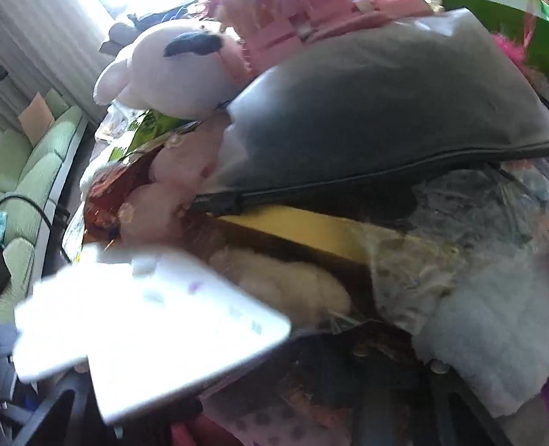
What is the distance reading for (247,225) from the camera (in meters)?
0.093

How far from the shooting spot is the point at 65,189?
159.1cm

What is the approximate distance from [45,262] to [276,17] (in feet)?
5.709

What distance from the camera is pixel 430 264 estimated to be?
65 millimetres

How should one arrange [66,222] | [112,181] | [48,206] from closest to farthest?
1. [112,181]
2. [48,206]
3. [66,222]

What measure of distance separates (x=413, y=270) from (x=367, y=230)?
18 millimetres

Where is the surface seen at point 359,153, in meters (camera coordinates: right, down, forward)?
(0.025, -0.020, 0.074)

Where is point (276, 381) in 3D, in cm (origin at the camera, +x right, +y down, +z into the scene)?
(0.1, 6.3, 9.4)

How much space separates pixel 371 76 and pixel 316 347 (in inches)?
3.36

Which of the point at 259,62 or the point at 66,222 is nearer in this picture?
the point at 259,62

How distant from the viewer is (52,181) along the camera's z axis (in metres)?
1.324

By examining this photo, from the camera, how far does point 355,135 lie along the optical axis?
7.3 cm

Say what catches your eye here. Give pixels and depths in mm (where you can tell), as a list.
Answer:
- white card [148,316]
- pale fluffy toy [487,338]
- grey zip pouch [383,112]: 69 mm
- yellow box [304,225]: 83 mm

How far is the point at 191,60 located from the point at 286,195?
0.082 m

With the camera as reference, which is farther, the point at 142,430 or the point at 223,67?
the point at 223,67

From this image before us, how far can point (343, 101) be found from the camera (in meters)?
0.071

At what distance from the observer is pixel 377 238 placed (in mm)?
70

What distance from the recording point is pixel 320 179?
0.081 meters
